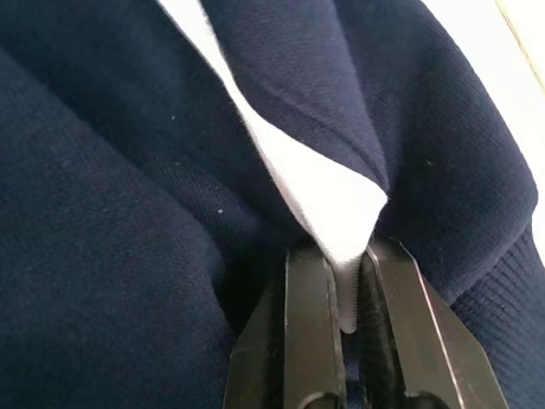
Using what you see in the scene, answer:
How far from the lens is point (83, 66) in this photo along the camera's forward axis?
0.08 m

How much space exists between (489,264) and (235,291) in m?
0.05

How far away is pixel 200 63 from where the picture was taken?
0.08 m

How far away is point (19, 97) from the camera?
75mm

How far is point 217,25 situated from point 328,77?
0.072 feet

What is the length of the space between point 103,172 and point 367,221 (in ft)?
0.15

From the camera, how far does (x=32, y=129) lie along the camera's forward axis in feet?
0.24

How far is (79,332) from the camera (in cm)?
7.2

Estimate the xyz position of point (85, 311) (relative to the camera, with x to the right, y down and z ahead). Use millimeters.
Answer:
(-28, 16, 73)

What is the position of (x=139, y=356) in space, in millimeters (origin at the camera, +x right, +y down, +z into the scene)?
(-21, 24, 74)

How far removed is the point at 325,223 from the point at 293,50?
0.102ft

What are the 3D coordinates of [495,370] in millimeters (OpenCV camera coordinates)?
(41, 31, 84)

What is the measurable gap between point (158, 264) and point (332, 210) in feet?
0.10

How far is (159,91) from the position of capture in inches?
3.30

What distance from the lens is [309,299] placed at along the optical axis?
68 millimetres

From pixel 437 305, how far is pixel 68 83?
6.9 centimetres

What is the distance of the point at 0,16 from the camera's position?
0.255 ft

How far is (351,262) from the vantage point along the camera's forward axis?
8.2 cm
